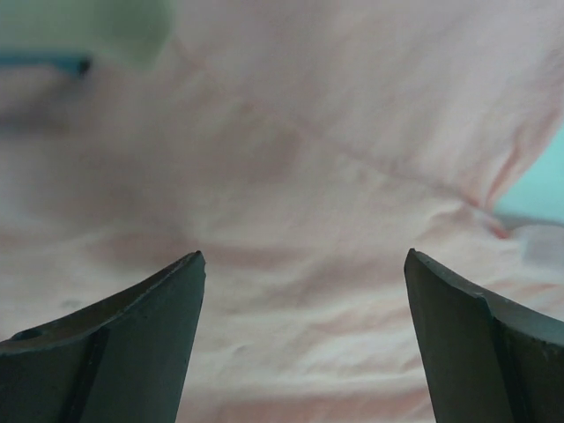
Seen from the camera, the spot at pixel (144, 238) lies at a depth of 150mm.
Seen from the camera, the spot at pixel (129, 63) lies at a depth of 127mm.
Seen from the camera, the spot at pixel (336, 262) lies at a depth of 185mm.
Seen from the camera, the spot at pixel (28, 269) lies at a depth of 141mm.
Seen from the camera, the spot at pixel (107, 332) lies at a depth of 78mm.
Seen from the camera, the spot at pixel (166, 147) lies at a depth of 141mm.
